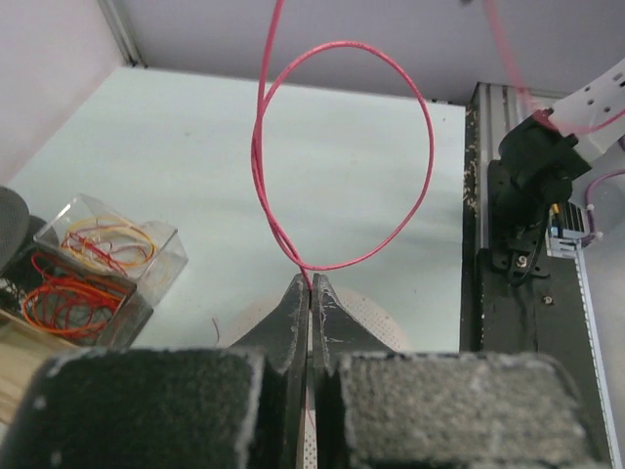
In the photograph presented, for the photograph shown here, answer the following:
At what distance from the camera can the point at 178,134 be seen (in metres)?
0.660

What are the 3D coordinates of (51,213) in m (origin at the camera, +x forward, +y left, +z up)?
(0.565, 0.396, 0.036)

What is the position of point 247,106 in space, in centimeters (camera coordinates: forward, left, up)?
(70.1, 12.6, 24.2)

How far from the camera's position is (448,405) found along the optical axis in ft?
0.104

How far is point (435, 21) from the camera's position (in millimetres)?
650

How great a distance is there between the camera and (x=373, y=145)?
0.633 meters

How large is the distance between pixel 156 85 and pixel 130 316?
1.690 ft

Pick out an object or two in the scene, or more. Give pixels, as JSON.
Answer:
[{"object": "pink wire", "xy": [431, 132]}]

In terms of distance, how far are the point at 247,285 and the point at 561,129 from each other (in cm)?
40.1

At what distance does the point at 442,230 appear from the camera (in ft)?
1.741

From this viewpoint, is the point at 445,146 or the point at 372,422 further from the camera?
the point at 445,146

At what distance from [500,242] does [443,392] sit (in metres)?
0.523

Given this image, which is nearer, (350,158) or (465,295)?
(465,295)

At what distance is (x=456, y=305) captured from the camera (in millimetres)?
465

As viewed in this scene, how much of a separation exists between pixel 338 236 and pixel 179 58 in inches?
23.22

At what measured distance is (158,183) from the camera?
0.594 m

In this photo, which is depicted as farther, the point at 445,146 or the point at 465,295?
the point at 445,146

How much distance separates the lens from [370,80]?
0.762 metres
